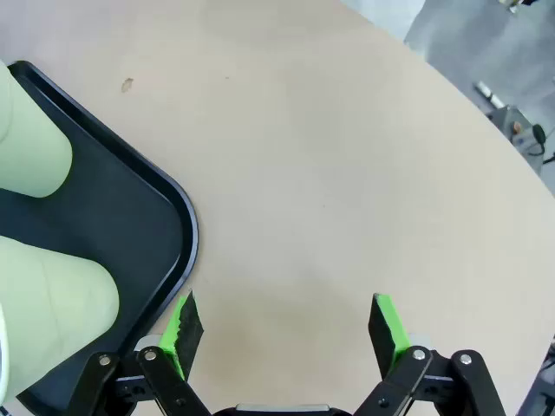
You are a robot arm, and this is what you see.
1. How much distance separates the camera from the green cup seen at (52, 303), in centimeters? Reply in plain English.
Looks like 12.3 cm.
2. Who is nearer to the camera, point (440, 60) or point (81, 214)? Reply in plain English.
I'd say point (81, 214).
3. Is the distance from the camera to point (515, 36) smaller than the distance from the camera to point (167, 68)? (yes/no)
no
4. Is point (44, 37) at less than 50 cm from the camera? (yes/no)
yes
